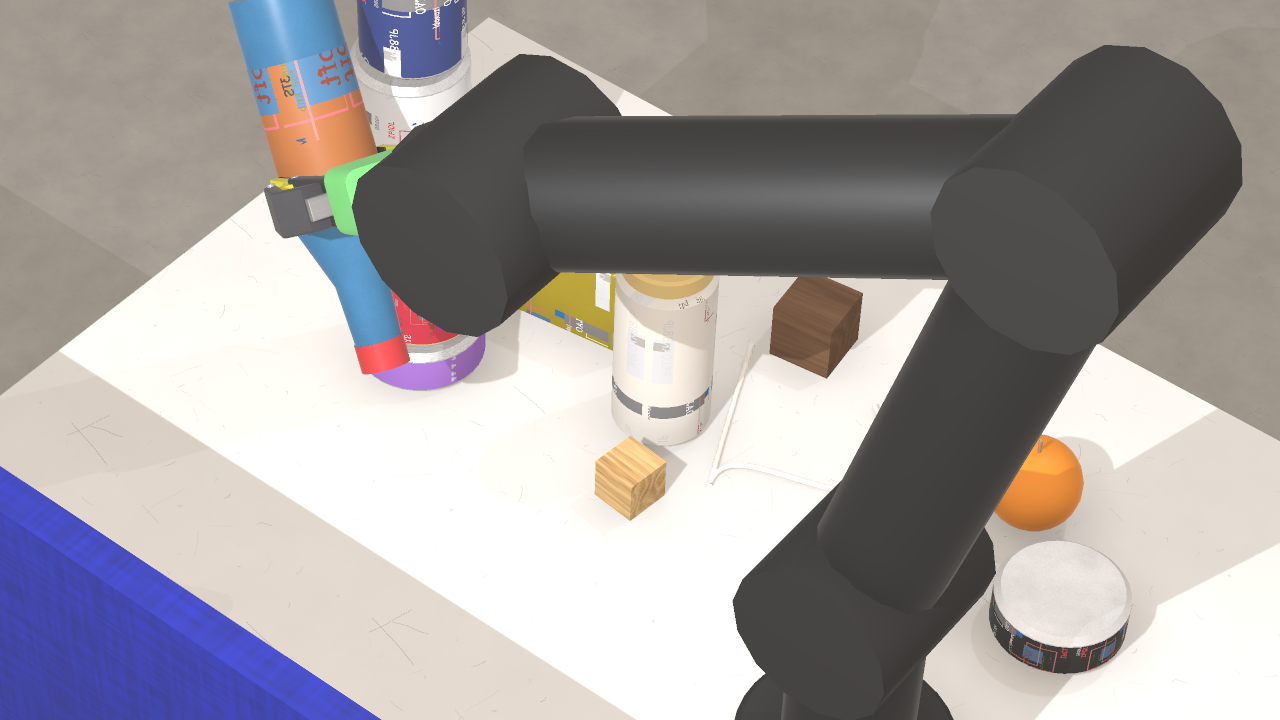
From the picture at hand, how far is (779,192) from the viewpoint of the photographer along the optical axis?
1502mm

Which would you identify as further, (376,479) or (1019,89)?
(1019,89)

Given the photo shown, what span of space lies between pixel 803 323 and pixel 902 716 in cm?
36.6

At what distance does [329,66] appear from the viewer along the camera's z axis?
183.0cm

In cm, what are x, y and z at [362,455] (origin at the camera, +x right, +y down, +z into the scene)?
(-17.9, 6.2, 204.9)

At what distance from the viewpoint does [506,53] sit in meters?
2.329

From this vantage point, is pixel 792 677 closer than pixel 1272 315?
Yes

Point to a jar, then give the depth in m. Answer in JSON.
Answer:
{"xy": [663, 355], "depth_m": 1.994}

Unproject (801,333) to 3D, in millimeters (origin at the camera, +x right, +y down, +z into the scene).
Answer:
(106, -17, 2093)

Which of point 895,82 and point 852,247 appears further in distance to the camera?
point 895,82

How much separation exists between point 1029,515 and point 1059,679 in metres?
0.110

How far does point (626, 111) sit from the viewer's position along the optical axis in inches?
90.08

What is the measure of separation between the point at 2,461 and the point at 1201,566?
0.767 m

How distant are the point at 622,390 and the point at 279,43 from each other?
35.4 centimetres

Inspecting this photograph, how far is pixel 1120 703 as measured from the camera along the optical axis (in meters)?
1.926

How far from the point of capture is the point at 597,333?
2116mm

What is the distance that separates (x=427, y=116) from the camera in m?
1.927

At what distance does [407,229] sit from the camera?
1583 mm

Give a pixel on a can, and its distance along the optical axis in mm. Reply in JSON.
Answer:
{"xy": [1060, 607], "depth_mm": 1932}
